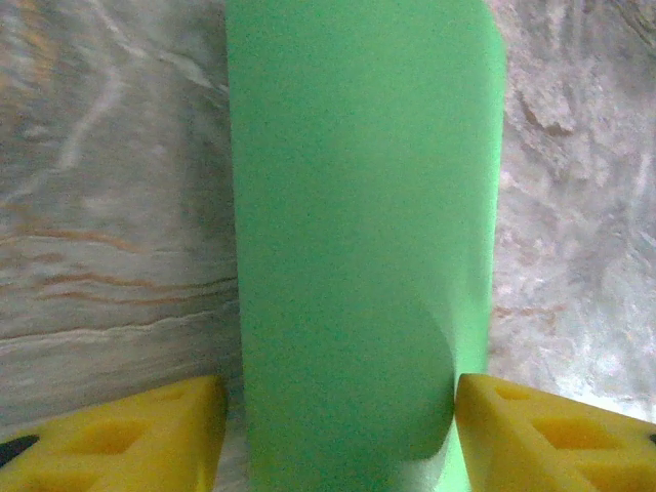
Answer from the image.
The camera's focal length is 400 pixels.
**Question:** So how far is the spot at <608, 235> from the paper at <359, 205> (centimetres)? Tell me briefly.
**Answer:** Somewhere around 17.7 centimeters.

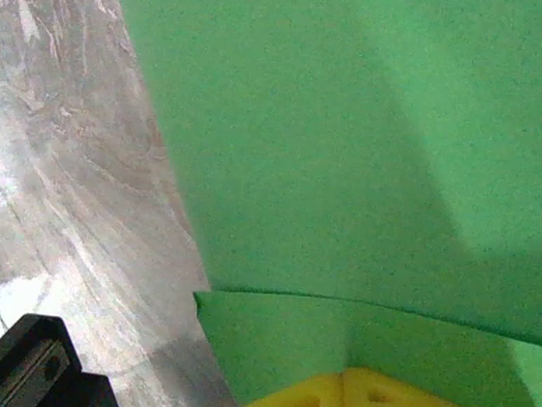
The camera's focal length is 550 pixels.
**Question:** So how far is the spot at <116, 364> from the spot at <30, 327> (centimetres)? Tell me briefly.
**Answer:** Somewhere around 10.9 centimeters.

